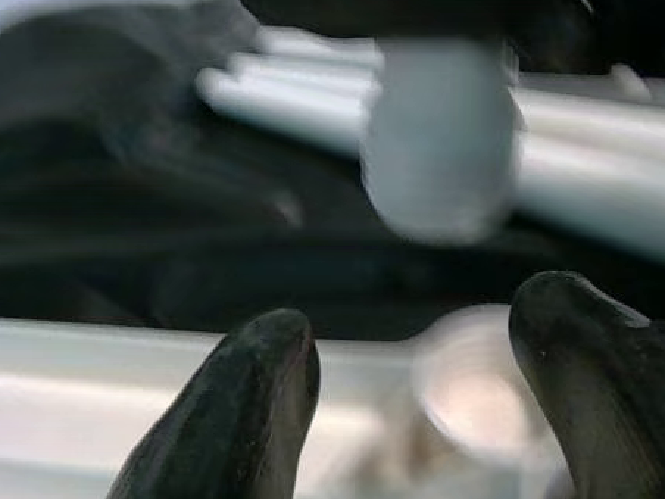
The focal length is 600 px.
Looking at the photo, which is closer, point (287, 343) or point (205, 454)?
point (205, 454)

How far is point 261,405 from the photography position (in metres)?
0.073

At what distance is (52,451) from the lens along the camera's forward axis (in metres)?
0.209

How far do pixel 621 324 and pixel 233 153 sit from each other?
0.320m

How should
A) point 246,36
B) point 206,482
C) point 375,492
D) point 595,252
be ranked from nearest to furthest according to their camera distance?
point 206,482 < point 375,492 < point 595,252 < point 246,36

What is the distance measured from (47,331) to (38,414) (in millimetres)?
39

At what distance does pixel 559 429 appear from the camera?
85 mm

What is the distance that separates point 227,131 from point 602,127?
0.744ft

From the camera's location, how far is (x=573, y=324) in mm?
81

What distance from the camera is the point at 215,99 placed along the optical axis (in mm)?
405

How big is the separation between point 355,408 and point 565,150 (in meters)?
0.163

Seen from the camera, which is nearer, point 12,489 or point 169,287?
point 12,489

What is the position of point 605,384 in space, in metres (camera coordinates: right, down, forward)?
(0.032, 0.016, 0.069)

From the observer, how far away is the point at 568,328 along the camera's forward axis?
0.082 meters

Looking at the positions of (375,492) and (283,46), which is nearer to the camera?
(375,492)

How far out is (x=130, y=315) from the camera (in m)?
0.271

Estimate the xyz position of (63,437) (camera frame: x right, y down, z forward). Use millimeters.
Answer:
(-93, 65, 212)

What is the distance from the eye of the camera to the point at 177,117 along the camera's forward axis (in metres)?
0.401

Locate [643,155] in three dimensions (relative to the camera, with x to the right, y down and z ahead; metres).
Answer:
(0.146, -0.044, 0.271)

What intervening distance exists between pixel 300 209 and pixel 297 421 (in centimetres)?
23.6

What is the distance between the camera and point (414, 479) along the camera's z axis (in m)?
0.193

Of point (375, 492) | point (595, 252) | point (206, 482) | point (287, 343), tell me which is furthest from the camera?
point (595, 252)

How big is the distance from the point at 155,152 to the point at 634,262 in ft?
0.907
